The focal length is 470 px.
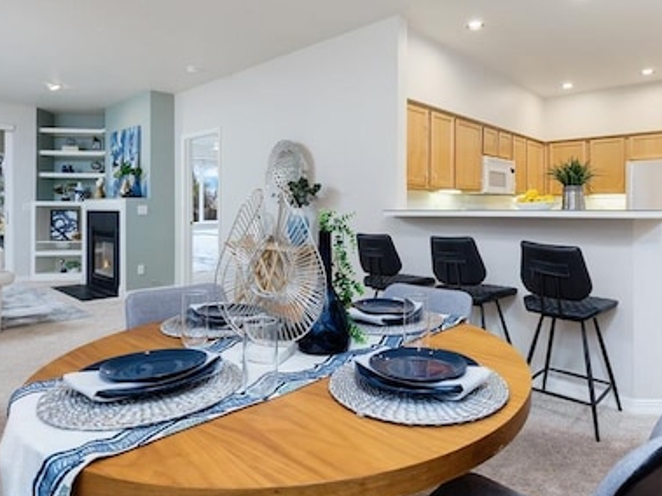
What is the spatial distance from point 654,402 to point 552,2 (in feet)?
8.93

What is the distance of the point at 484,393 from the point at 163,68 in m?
5.21

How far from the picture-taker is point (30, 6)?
3.59 metres

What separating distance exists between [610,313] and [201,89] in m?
5.07

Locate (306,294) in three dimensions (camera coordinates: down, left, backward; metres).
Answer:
(0.11, 0.06, -1.22)

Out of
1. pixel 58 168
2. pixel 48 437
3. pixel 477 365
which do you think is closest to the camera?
pixel 48 437

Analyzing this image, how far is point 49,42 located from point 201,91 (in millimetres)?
1731

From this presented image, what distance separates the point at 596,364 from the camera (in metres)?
2.70

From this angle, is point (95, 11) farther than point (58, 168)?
No

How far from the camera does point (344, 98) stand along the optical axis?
401 centimetres

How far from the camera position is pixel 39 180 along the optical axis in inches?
295

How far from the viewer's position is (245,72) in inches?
202

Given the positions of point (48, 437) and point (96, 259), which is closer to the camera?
point (48, 437)

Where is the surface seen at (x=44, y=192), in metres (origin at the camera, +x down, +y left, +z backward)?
(-0.88, 4.32, -7.59)

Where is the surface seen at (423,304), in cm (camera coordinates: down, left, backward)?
(17, -29, -147)

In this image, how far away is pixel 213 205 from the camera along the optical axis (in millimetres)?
6907

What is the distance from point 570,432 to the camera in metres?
2.35

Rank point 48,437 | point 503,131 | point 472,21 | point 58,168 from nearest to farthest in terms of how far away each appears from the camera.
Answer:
1. point 48,437
2. point 472,21
3. point 503,131
4. point 58,168

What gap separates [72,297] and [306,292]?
586cm

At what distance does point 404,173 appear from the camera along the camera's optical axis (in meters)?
3.73

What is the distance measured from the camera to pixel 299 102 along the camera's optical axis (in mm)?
4475

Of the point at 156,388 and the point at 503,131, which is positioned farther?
the point at 503,131

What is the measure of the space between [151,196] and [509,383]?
19.2 ft
